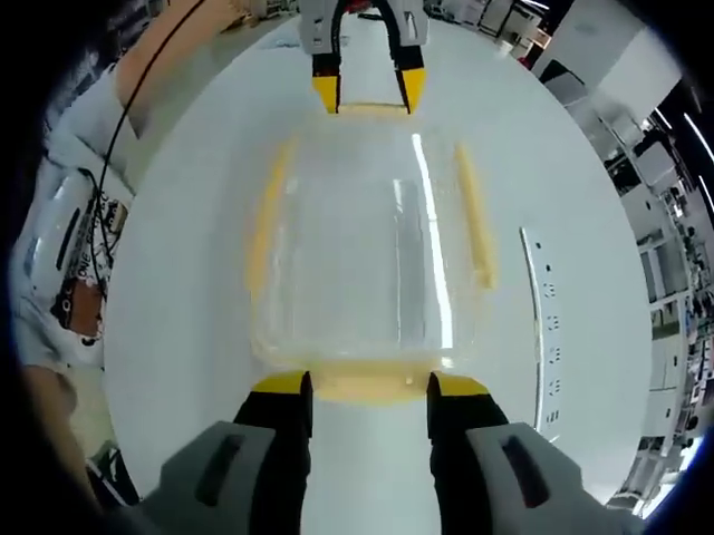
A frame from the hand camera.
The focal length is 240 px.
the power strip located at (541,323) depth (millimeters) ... 225
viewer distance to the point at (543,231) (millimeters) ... 269
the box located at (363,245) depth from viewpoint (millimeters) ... 227
